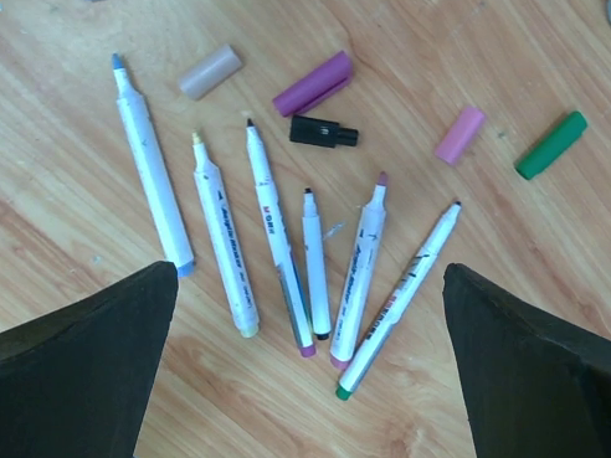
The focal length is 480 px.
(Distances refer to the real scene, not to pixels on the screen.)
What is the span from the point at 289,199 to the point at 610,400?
0.20 meters

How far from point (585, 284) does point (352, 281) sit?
0.467ft

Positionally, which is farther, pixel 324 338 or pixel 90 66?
pixel 324 338

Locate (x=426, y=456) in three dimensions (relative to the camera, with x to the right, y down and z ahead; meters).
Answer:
(0.077, 0.144, 0.305)

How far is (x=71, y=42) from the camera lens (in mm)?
228

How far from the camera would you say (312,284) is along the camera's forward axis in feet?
0.85

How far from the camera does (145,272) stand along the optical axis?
0.447 ft

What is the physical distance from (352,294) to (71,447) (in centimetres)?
18.1

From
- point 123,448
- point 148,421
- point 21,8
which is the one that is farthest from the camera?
point 148,421

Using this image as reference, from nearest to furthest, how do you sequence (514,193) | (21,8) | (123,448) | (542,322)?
(542,322), (123,448), (21,8), (514,193)

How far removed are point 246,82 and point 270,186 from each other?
53 mm

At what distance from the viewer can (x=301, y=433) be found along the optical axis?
29.5cm

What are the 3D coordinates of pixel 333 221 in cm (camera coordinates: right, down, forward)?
(1.5, -0.4, 25.9)

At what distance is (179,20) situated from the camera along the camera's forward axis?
0.748 feet

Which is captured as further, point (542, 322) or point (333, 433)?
point (333, 433)

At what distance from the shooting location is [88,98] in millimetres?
236

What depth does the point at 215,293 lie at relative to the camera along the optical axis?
0.27 m

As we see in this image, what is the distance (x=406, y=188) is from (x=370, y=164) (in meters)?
0.02

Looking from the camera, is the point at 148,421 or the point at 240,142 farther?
the point at 148,421

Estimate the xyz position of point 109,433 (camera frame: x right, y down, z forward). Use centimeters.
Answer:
(-4.3, 4.5, 11.0)

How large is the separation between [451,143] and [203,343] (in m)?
0.17

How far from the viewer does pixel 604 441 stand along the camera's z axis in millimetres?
63

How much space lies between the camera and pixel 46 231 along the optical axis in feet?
0.83
